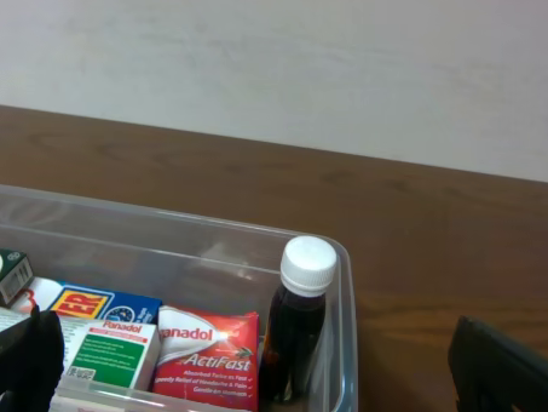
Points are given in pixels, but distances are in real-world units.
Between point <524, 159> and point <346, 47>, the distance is 30 cm.
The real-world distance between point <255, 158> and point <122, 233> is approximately 31 cm.
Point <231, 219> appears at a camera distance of 44 cm.
